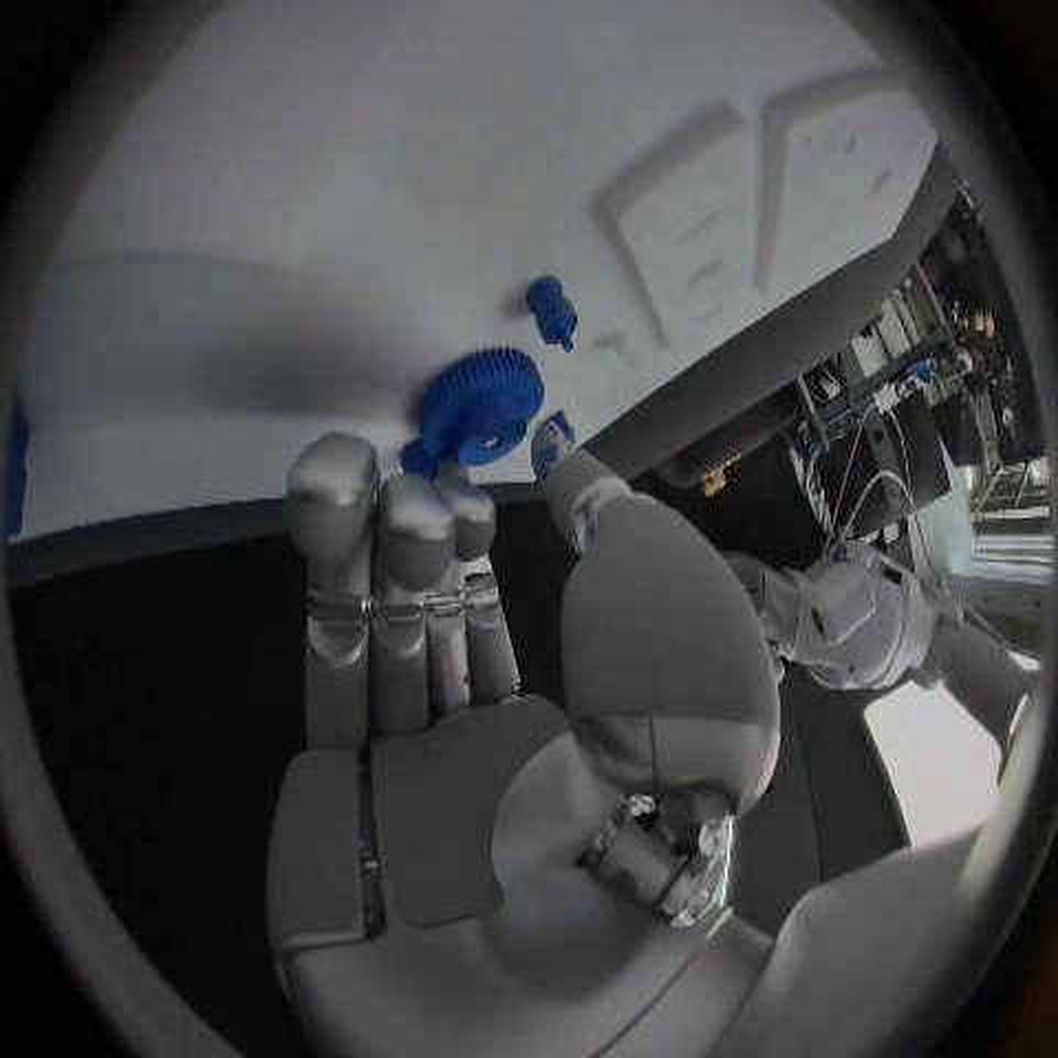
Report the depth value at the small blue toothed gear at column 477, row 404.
I'd estimate 12 cm.

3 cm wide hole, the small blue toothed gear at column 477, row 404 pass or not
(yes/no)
No

